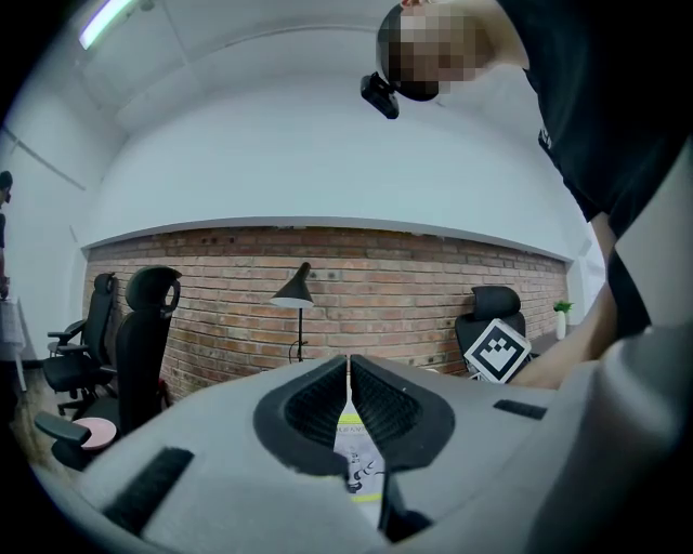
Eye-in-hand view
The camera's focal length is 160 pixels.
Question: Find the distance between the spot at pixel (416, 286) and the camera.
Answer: 0.779 metres.

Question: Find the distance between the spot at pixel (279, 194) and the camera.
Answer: 0.659 metres.

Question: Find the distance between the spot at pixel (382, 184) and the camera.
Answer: 0.706 metres.

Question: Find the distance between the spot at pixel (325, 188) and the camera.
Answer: 0.679 metres.

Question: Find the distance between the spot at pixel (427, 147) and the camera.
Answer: 0.791 metres.

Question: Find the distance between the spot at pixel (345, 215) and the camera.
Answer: 0.663 metres.

